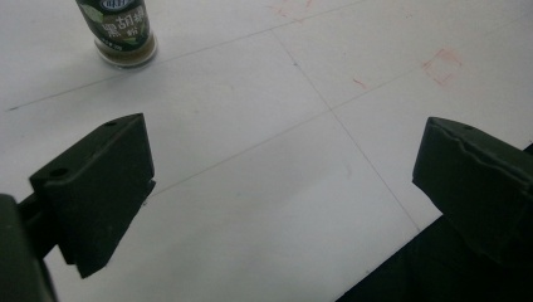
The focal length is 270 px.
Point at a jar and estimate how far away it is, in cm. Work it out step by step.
Position in the image: (118, 32)
Opposite edges: (96, 36), (148, 20)
Size in the image = √((148 − 96)² + (36 − 20)²) = 54 px
Physical size ≈ 3.4 cm
Depth = focal length × physical size / size in the image = 270 × 3.4 / 54 = 17.0 cm
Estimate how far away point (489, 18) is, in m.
0.31
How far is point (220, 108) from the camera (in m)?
0.20
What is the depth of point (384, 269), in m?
0.17
